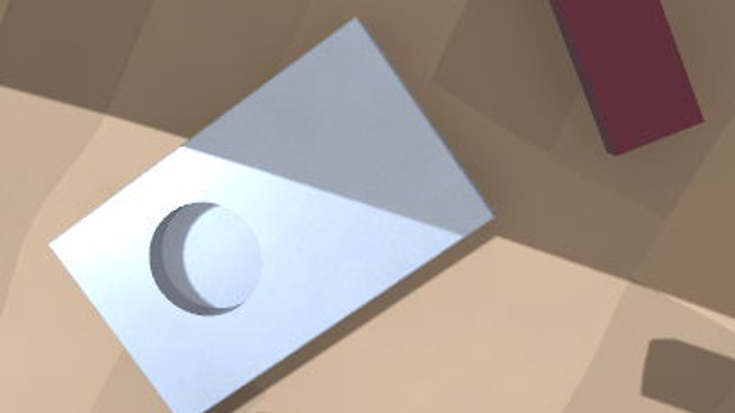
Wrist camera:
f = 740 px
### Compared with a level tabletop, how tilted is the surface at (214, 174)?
0 deg.

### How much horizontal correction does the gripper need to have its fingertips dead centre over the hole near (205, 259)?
66 mm.

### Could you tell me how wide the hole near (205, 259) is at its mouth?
30 mm.

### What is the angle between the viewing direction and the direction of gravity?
12 deg.

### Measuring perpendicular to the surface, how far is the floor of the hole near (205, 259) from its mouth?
8 mm.

